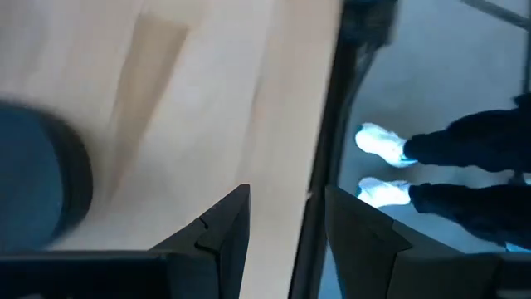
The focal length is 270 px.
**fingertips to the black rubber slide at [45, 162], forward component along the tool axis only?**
2 centimetres

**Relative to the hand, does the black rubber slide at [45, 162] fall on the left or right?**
Left

